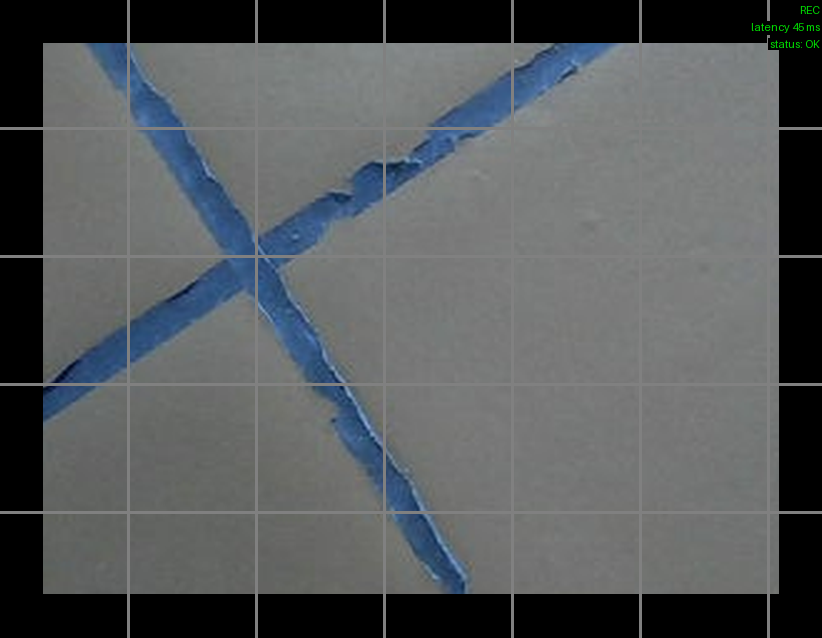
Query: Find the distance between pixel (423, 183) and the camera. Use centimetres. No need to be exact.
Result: 31 centimetres
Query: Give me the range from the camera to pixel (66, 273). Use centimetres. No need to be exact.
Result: 32 centimetres
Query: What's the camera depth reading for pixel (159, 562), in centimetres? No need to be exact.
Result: 30 centimetres
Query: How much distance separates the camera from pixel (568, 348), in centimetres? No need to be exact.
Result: 30 centimetres
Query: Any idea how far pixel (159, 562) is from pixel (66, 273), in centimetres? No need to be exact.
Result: 8 centimetres
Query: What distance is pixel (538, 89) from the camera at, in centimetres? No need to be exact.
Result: 32 centimetres
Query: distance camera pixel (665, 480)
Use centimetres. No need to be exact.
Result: 29 centimetres
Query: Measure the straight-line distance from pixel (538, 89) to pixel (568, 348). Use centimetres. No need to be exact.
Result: 7 centimetres
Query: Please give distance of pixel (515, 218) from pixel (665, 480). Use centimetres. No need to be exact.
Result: 8 centimetres
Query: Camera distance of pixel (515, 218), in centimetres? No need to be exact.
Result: 31 centimetres
